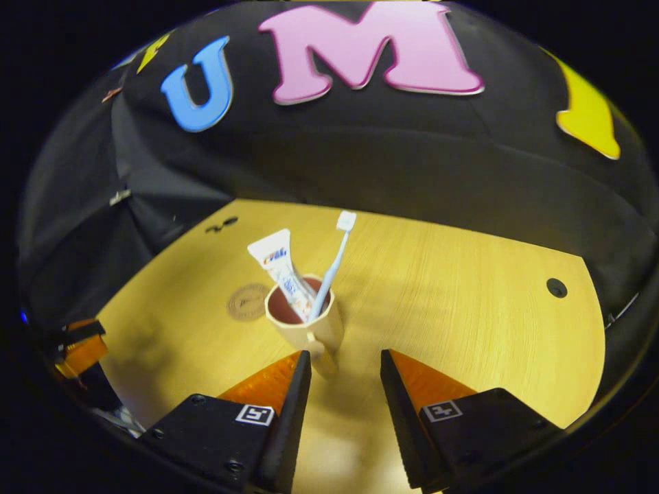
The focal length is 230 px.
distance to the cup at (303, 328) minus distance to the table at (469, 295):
-10.1 centimeters
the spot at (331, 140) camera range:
42.8 centimeters
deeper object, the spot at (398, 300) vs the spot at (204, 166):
the spot at (204, 166)
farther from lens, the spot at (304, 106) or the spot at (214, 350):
the spot at (304, 106)
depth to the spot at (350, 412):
19.3 centimeters
